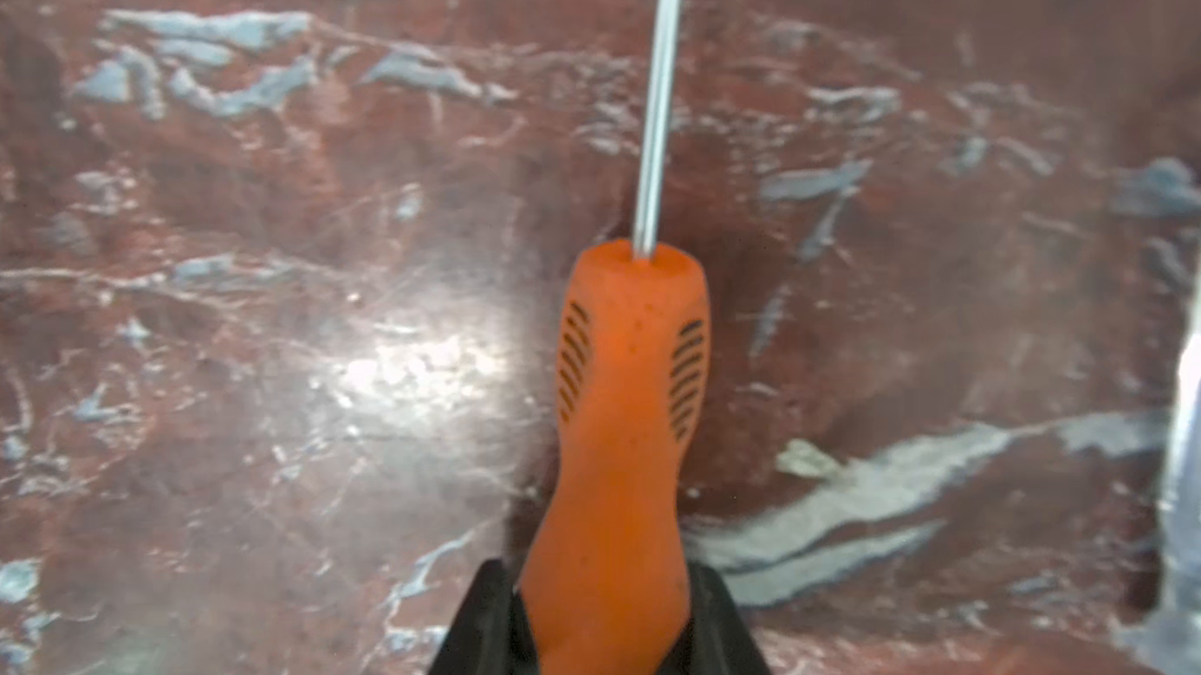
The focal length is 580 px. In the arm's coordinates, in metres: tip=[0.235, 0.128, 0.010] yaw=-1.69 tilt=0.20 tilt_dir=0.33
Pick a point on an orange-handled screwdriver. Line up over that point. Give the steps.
Orange-handled screwdriver: at (604, 576)
Going straight down, the gripper lands at: (614, 596)
Gap right in the picture: about -0.001 m
Gap up in the picture: about 0.021 m
Picture right, in the arm's axes = (cos(yaw), sin(yaw)) = (cos(-1.69), sin(-1.69)) = (-0.119, -0.993)
Picture up, in the arm's axes = (-sin(yaw), cos(yaw)) = (0.993, -0.119)
Move = gap right * picture right + gap up * picture up = -0.001 * (-0.119, -0.993) + 0.021 * (0.993, -0.119) = (0.021, -0.002) m
New position = tip + move = (0.235, 0.128) + (0.021, -0.002) = (0.256, 0.126) m
Distance to move = sqrt(0.021^2 + (-0.002)^2) = 0.021 m
Already lined up (within 0.02 m)? 0.021 >= 0.02, so no
